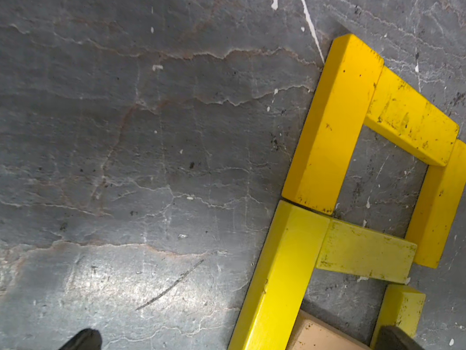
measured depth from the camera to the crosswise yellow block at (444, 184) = 21.6 centimeters
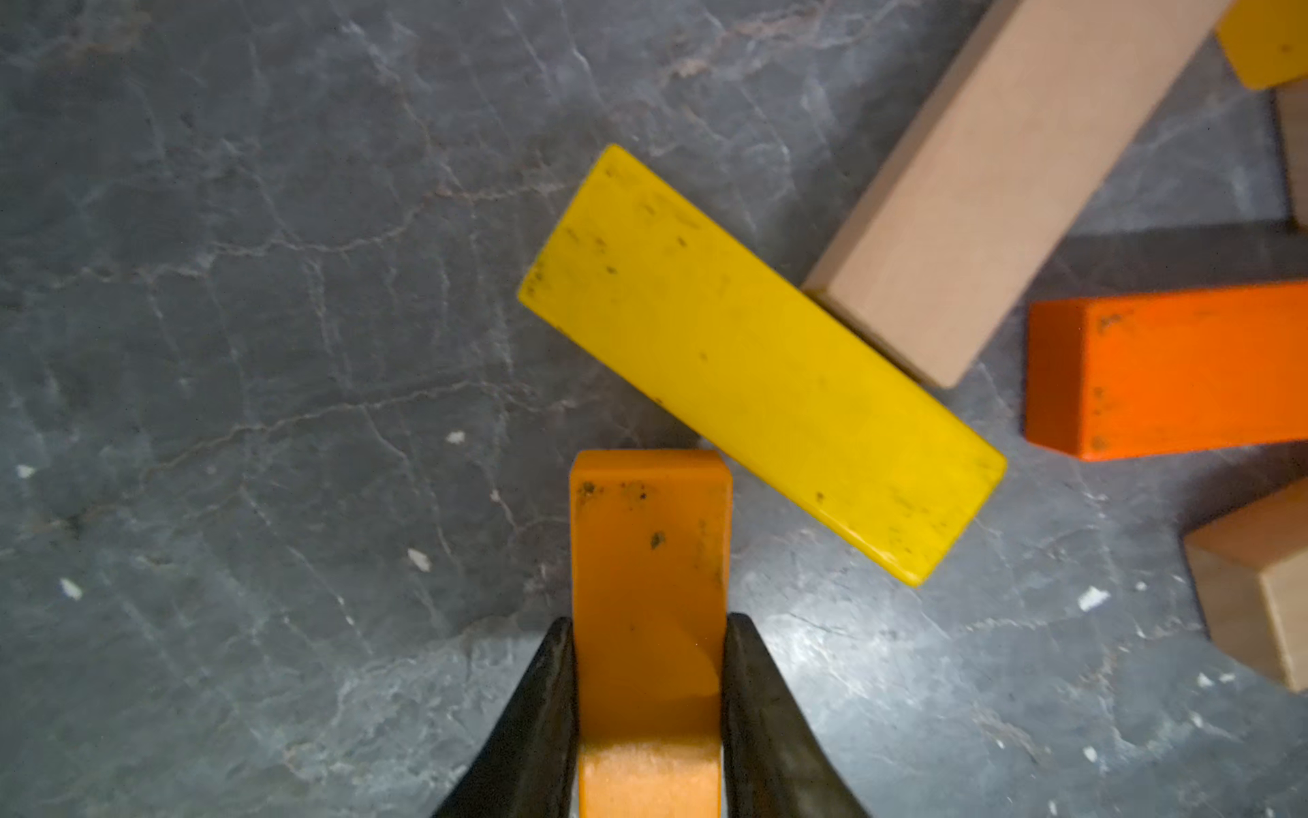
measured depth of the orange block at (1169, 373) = 8.5 centimeters
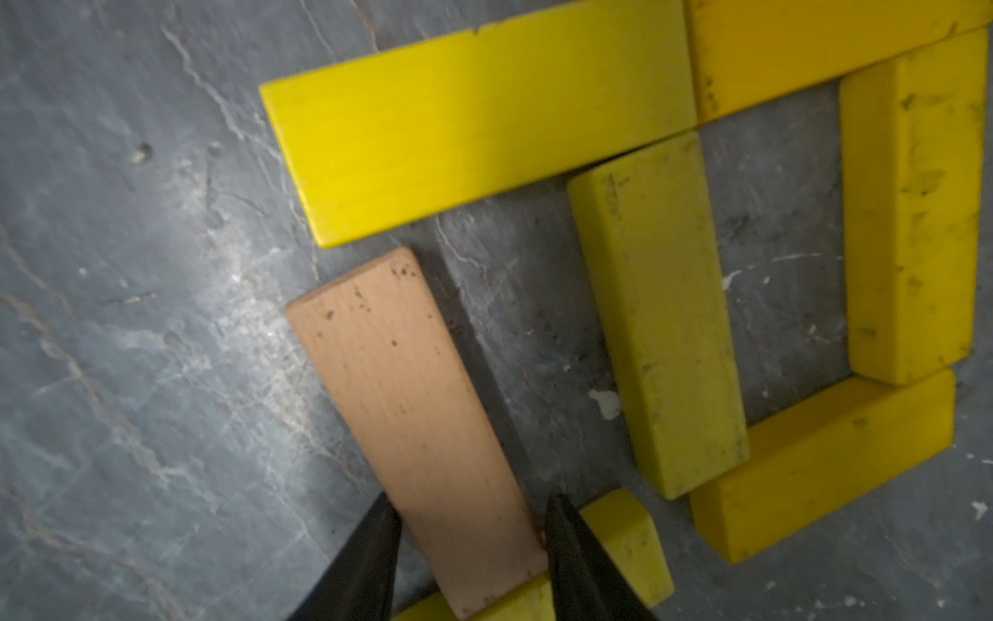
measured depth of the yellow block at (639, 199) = 7.7 centimeters
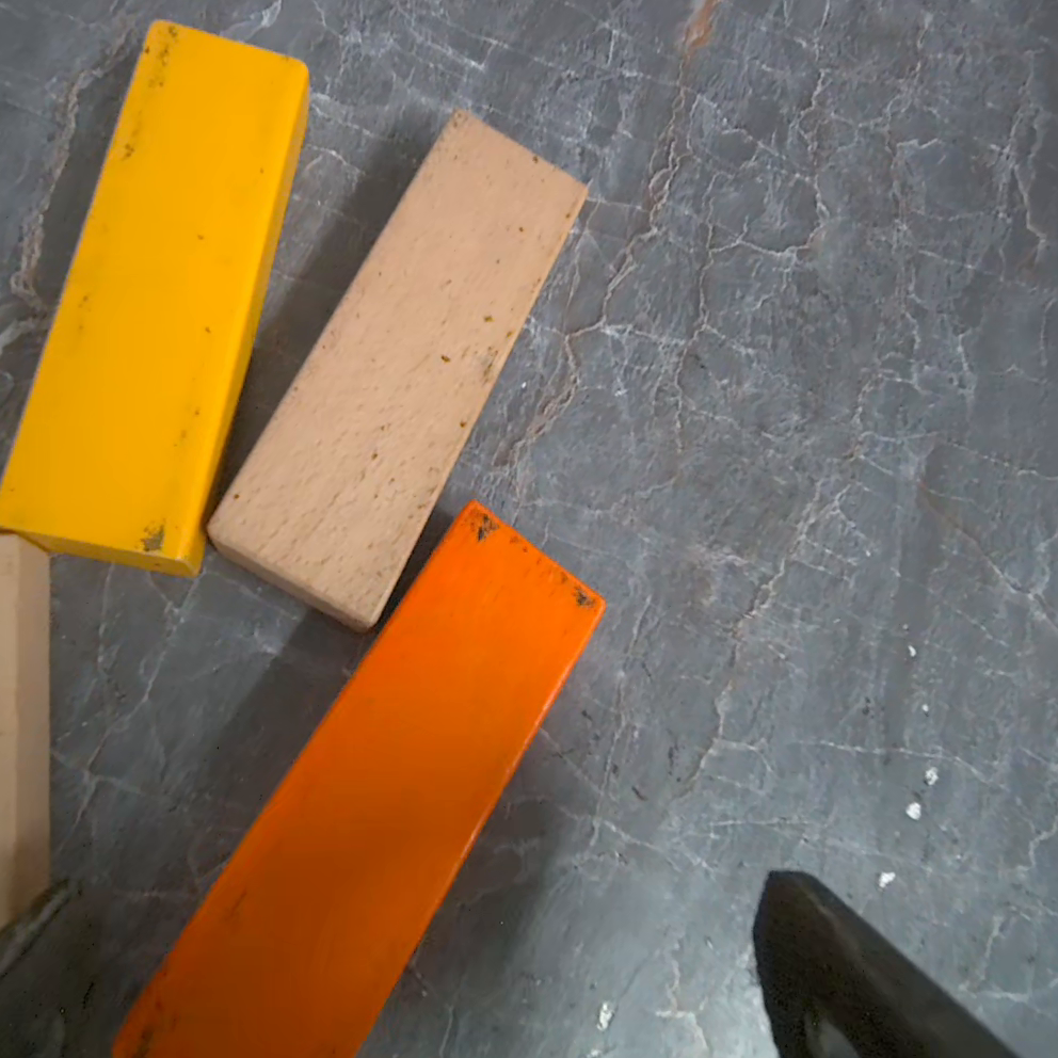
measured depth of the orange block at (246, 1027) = 9.6 centimeters
